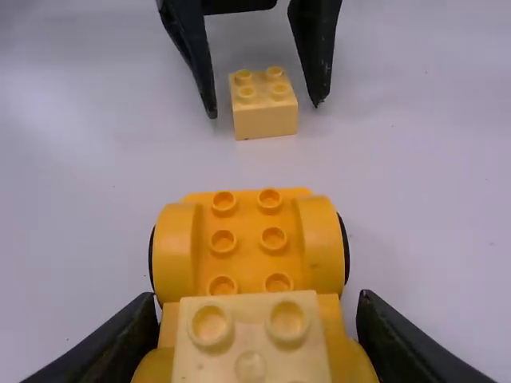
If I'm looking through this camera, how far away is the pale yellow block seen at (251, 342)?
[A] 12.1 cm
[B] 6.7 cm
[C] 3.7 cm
[B] 6.7 cm

